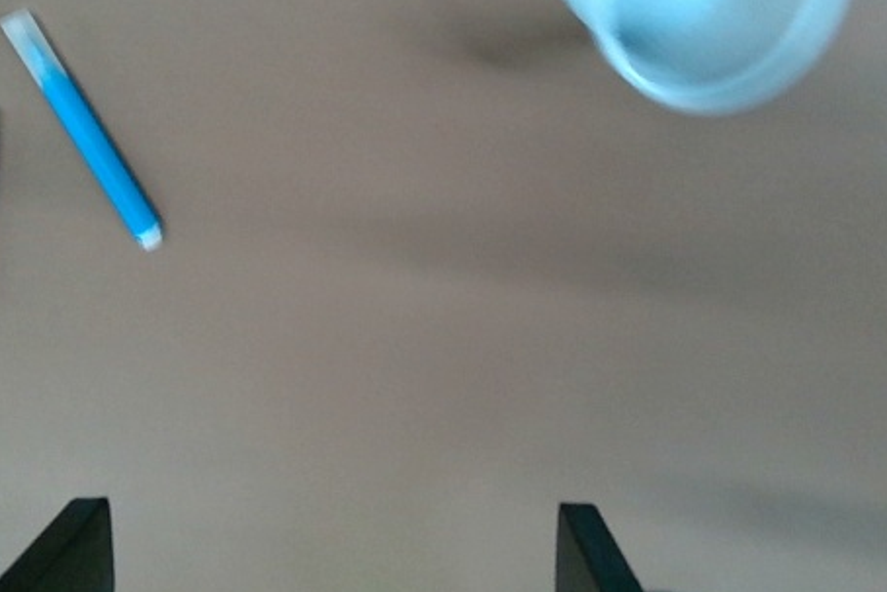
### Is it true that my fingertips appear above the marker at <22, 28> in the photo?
No.

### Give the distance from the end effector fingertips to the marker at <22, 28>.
32.1 centimeters.

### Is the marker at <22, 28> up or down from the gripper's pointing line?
Up.

